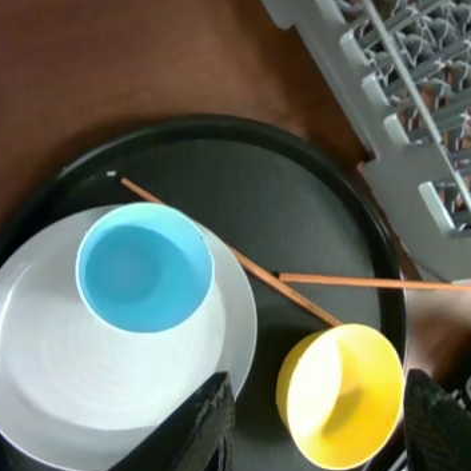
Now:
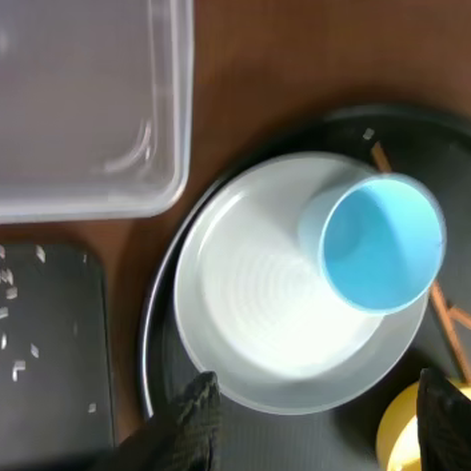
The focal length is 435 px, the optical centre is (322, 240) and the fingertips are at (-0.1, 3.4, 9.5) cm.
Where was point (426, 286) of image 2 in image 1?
[211, 279]
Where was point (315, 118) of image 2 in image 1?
[49, 179]
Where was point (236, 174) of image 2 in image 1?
out of view
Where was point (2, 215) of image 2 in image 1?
out of view
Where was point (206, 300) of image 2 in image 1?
[34, 402]
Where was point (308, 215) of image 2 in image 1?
[76, 277]
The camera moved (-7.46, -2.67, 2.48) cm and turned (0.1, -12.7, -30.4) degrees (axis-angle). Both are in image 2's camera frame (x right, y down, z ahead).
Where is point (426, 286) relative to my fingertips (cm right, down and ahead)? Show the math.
Same point in image 1: (211, 279)
Lens distortion: small
Corrected for the turn = (211, 279) rotated by (-0.1, 12.7, 30.4) degrees = (301, 243)
Disparity in x = 301 - 426 = -125 px
Pixels from centre = 301 - 322 = -21 px
Depth = (focal length * move right - pixels from centre * move ahead) / disparity = (435 * (-7.46) - (-21) * 2.48) / (-125) = (-3245.1 - (-52.08)) / (-125) = -3193.02 / (-125) = 25.5 cm
Right of the camera = (x - centre x) * depth / focal length = (426 - 322) * 25.5 / 435 = 6.1 cm
Down from the camera = (y - centre y) * depth / focal length = (286 - 240) * 25.5 / 435 = 2.7 cm
From the fingertips = (right, down, depth) - fingertips = (6.1, 2.7, 25.5) - (-0.1, 3.4, 9.5) = (6.2, -0.7, 16.0) cm
Would closing now pinch that exact spot? no
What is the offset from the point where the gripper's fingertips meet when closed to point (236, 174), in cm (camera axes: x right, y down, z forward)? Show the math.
Same point in image 1: out of view, so can't triangulate
Depth ≈ 29.0 cm
Right of the camera = (x - centre x) * depth / focal length = (236 - 322) * 29.0 / 435 = -5.7 cm
Down from the camera = (y - centre y) * depth / focal length = (174 - 240) * 29.0 / 435 = -4.4 cm
From the fingertips = (right, down, depth) - fingertips = (-5.7, -4.4, 29.0) - (-0.1, 3.4, 9.5) = (-5.6, -7.8, 19.5) cm
Would closing now pinch that exact spot? no
